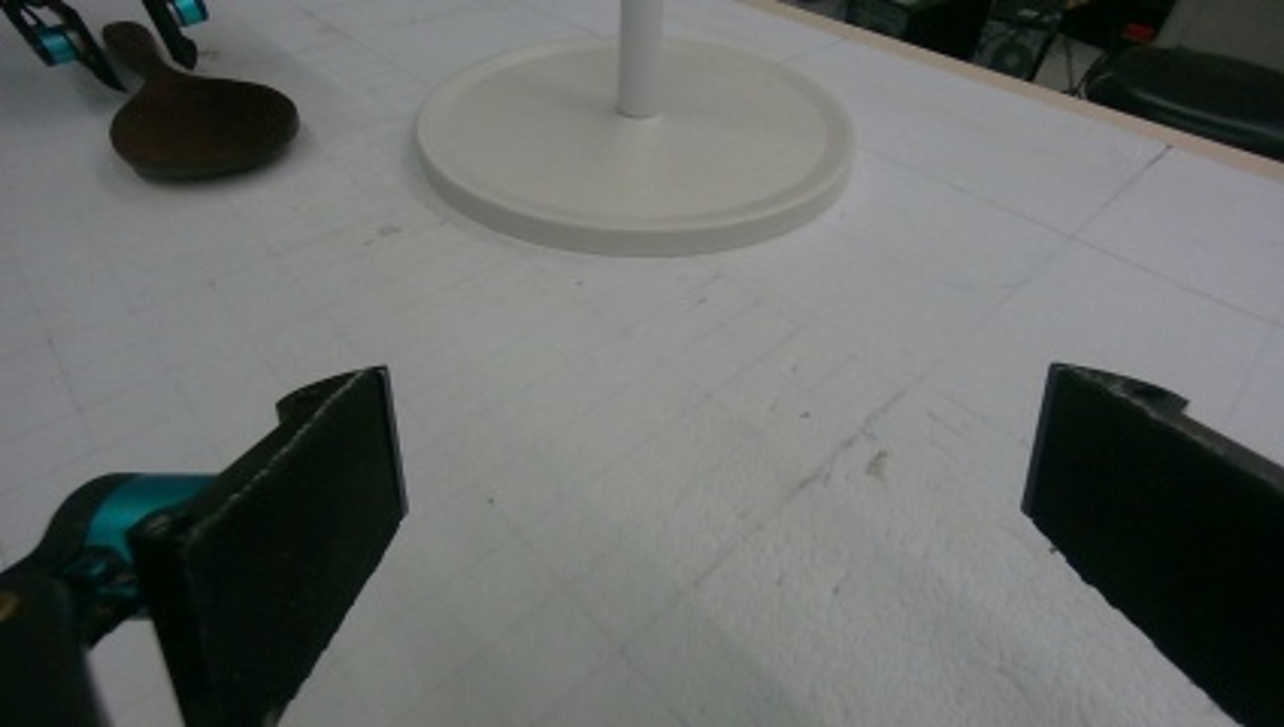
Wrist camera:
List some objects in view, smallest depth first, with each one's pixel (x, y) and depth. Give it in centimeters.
white round stand: [704, 146], 29.6 cm
black chair: [1221, 98], 92.9 cm

